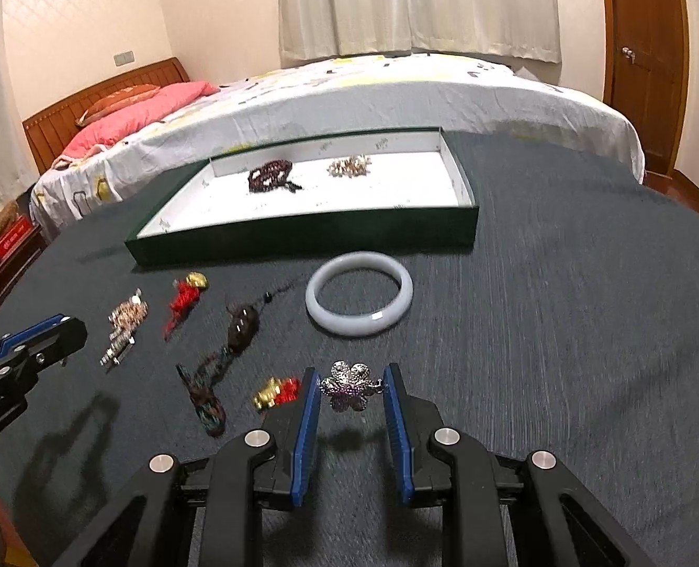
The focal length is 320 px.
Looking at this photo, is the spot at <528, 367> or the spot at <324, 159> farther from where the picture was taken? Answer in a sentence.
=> Of the pair the spot at <528, 367> and the spot at <324, 159>, the one farther out is the spot at <324, 159>.
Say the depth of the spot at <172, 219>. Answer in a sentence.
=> In this image, the depth of the spot at <172, 219> is roughly 338mm.
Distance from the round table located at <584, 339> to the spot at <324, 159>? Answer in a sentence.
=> A straight line from the spot at <324, 159> to the round table located at <584, 339> would be 356mm long.
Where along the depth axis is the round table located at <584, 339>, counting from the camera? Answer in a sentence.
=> The depth of the round table located at <584, 339> is 152mm.
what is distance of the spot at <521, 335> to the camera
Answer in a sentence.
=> The photo places the spot at <521, 335> at a depth of 164mm.
